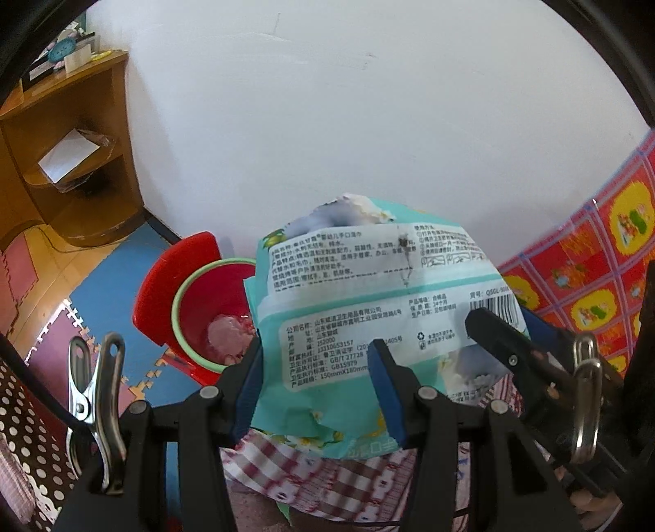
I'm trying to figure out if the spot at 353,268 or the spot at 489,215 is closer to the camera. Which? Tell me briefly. It's the spot at 353,268.
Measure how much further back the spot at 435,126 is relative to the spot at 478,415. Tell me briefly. The spot at 435,126 is farther by 189 mm.
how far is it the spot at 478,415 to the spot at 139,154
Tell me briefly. Approximately 965 mm.
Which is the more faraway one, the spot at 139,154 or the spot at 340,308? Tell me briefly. That's the spot at 139,154.
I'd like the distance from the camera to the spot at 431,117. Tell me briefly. It's about 246 mm away.
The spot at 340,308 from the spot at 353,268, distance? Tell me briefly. That's roughly 22 mm.
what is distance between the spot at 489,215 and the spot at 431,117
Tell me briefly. Best guess: 160 mm.
